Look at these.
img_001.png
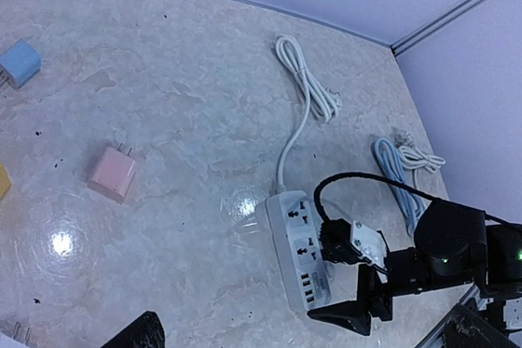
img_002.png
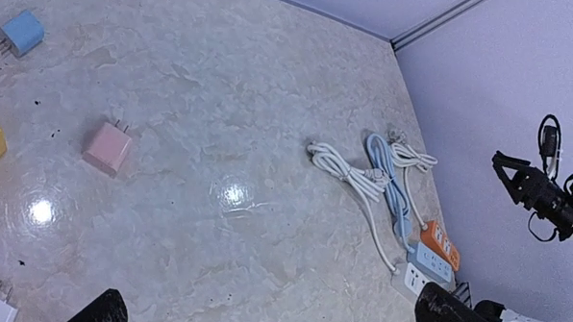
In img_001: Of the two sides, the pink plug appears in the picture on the left.
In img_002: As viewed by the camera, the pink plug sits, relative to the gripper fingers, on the left.
